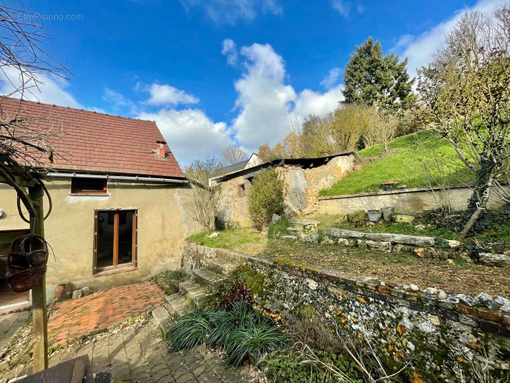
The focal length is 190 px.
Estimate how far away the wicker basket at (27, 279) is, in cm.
180.5
